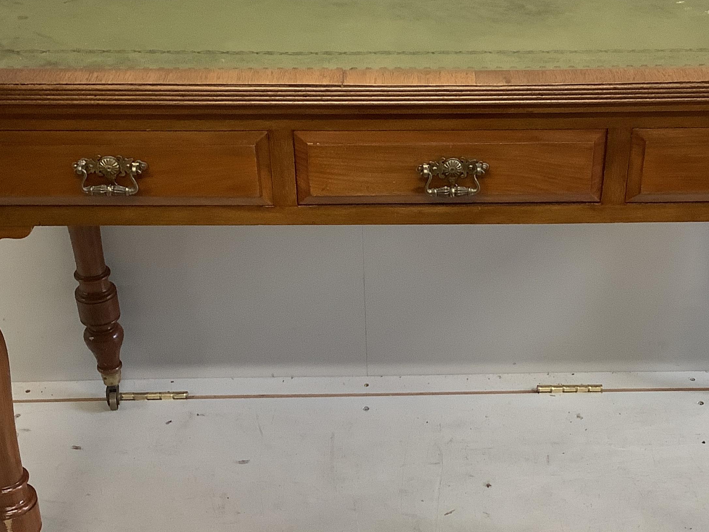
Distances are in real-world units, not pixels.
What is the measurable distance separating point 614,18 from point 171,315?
1325 millimetres

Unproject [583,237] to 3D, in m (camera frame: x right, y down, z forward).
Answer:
(0.52, -0.06, 2.54)

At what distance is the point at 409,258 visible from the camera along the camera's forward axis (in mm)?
2558

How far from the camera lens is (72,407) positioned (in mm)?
2690

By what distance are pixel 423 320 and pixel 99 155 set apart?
112 centimetres

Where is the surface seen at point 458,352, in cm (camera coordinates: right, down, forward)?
(25, 21, 269)

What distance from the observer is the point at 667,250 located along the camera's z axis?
2.54 metres

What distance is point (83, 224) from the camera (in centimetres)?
191

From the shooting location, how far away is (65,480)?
97.3 inches

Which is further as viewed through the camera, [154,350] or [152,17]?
[154,350]

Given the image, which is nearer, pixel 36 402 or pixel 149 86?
pixel 149 86

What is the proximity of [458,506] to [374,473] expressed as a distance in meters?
0.20

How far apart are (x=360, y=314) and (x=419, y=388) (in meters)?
0.23

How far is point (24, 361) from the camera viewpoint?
2.75 m

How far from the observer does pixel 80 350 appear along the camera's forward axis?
8.96 ft

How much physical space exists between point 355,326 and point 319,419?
23 centimetres

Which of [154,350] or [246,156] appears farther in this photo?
[154,350]

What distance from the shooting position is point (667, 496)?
7.68 ft

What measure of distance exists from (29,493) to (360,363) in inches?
35.8

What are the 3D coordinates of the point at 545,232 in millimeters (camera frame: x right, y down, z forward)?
(430, -75, 2534)

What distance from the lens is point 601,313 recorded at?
2.63m
